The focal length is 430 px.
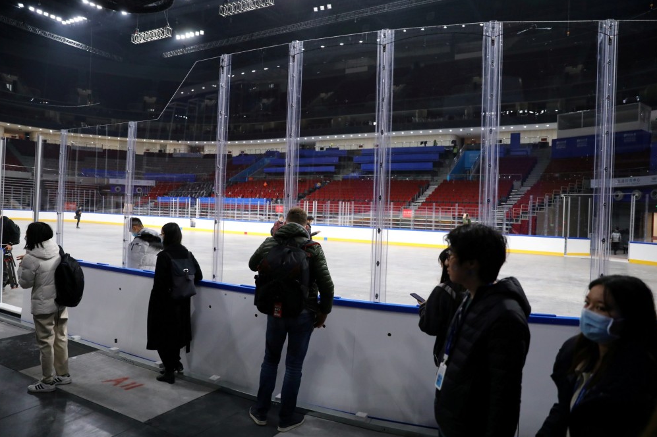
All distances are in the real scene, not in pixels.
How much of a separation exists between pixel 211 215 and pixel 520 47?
3.24 m

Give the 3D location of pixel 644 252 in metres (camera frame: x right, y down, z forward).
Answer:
(5.87, 0.63, 7.97)

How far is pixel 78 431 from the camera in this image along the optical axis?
2.45 metres

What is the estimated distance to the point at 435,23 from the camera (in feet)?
50.8

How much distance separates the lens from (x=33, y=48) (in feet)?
70.7

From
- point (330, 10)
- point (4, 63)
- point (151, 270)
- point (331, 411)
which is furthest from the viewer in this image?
point (4, 63)

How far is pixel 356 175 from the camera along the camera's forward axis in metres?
5.05

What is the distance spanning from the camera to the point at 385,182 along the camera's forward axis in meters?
3.32

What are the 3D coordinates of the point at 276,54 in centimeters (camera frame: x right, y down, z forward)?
(-47, -149, 390)

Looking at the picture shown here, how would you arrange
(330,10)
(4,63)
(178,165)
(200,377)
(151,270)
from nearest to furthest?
(200,377) → (151,270) → (178,165) → (330,10) → (4,63)

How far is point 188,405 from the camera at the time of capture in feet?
9.35

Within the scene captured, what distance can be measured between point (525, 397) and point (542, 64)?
5.74 meters

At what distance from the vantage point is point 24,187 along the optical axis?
231 inches

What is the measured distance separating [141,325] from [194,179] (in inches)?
62.4

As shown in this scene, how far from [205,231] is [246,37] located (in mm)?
15855

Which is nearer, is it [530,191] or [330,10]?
[530,191]

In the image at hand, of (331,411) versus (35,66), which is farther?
(35,66)

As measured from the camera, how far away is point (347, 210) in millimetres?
5821

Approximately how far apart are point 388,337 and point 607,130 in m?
2.15

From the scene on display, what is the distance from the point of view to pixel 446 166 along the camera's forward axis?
564cm

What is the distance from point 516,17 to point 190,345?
15.3 meters

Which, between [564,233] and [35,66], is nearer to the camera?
[564,233]

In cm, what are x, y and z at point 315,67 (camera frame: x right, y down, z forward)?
(-12, -142, 402)
